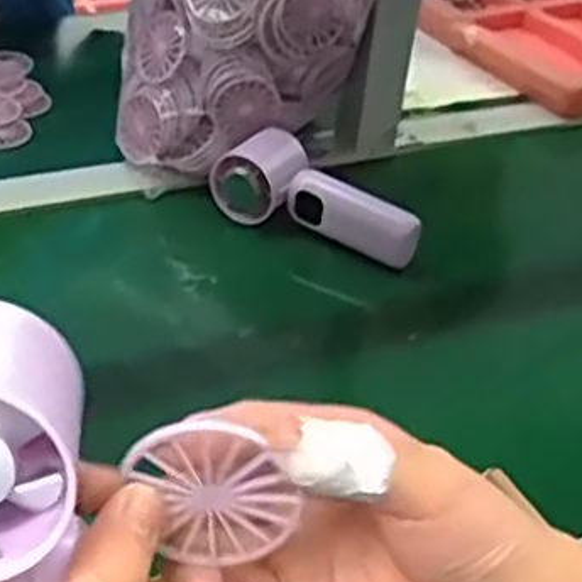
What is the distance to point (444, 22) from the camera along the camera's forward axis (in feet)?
3.40

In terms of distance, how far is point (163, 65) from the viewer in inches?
30.47

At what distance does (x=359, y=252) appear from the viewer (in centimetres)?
73.6

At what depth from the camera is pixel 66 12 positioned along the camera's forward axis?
1.09m

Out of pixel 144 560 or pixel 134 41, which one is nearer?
pixel 144 560

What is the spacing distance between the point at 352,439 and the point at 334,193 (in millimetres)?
471

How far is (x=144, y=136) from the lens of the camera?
0.78 metres

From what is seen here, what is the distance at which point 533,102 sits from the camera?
3.139 feet

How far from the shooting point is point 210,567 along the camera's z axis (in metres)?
0.28

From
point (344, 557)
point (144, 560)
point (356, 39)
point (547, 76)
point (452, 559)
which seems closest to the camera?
point (144, 560)

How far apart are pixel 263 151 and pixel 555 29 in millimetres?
435

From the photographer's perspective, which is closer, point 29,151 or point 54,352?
point 54,352

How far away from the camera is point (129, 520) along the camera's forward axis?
0.26 m

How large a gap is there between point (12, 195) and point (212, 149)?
15.2 centimetres

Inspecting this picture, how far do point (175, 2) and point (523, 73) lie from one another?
354 millimetres

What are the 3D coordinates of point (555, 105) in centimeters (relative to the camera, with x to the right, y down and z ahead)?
(23.8, -16.5, 94.6)

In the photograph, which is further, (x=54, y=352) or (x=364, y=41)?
(x=364, y=41)

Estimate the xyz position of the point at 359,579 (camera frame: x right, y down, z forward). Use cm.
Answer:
(2.2, 9.1, 31.5)

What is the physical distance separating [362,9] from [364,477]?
55.1 centimetres

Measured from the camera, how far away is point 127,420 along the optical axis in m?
1.03

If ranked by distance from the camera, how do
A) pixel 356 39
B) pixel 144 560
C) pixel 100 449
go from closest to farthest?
pixel 144 560, pixel 356 39, pixel 100 449

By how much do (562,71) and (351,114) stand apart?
23.9 cm

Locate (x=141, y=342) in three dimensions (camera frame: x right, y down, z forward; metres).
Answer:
(-0.149, 0.052, 1.006)
